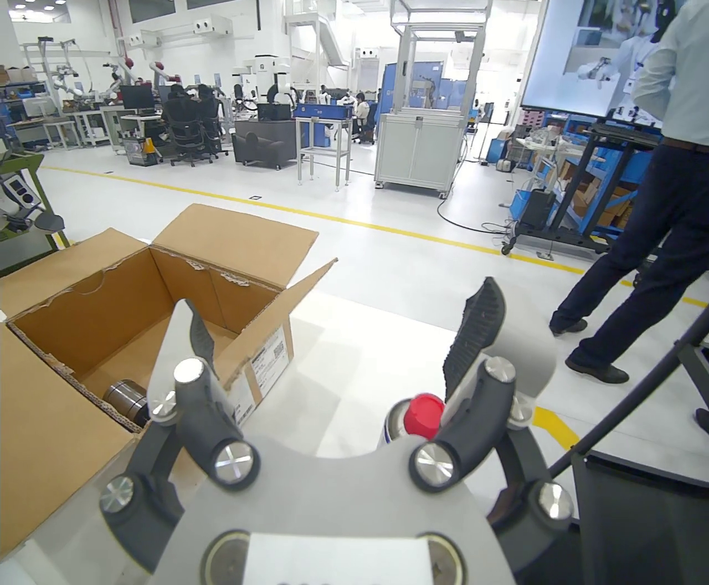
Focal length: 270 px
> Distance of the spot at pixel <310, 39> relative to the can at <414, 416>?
Around 6.75 m.
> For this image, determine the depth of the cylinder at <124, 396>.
Estimated at 0.36 m.
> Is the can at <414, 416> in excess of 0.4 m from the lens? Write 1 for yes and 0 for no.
0
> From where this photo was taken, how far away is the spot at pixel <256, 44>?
Close to 4.67 m.
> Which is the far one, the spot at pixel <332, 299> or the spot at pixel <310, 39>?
the spot at pixel <310, 39>
